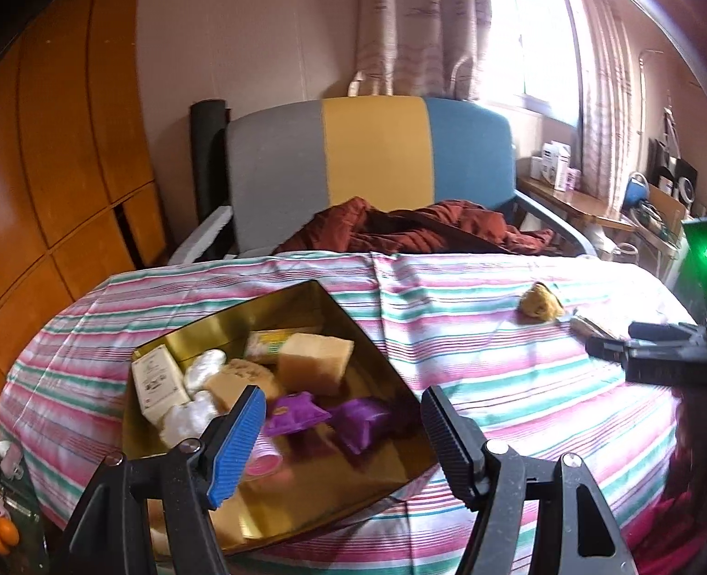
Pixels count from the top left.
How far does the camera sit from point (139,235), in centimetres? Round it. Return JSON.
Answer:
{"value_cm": 96}
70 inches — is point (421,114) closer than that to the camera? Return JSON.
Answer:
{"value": true}
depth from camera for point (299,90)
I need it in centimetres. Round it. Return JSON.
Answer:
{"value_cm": 100}
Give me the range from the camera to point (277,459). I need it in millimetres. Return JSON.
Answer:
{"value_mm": 199}
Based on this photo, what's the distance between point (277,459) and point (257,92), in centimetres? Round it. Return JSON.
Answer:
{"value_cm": 133}
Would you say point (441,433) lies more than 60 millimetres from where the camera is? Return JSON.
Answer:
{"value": true}
